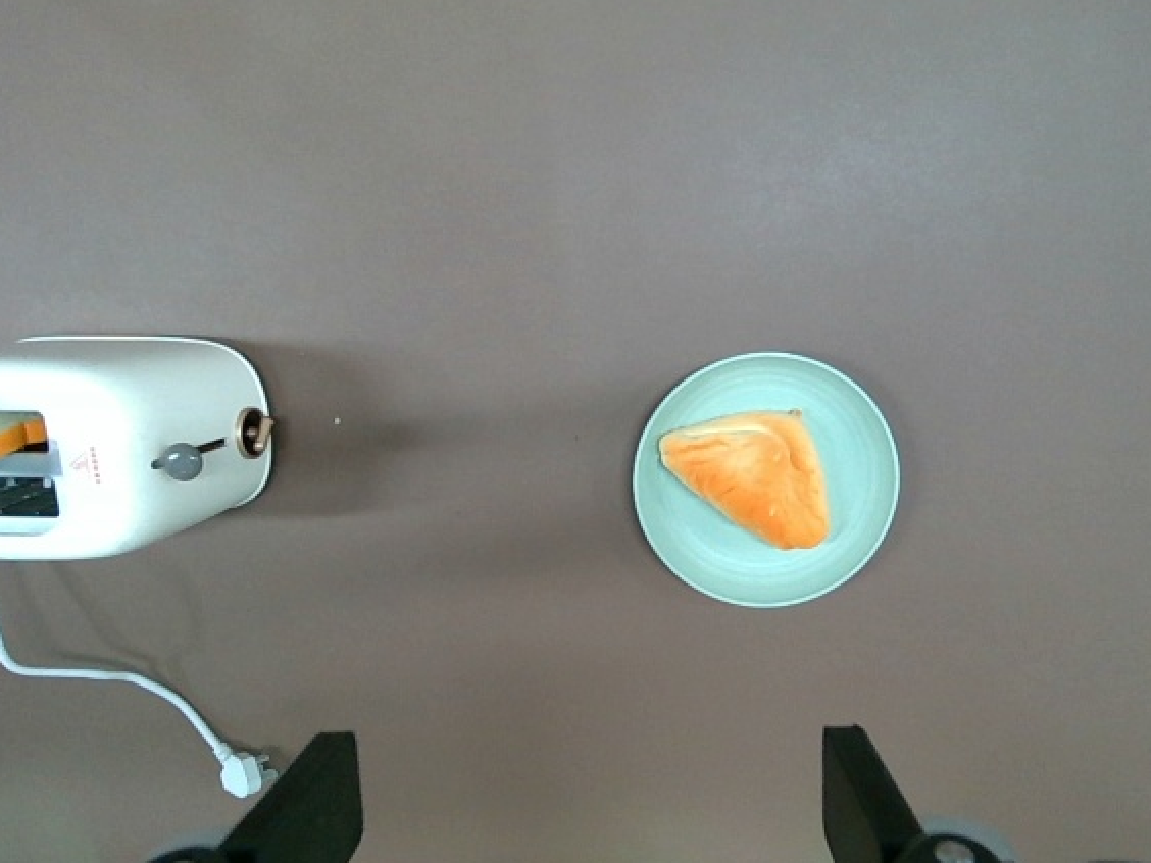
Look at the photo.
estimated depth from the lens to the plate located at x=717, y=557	0.62 m
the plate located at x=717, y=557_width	0.20 m
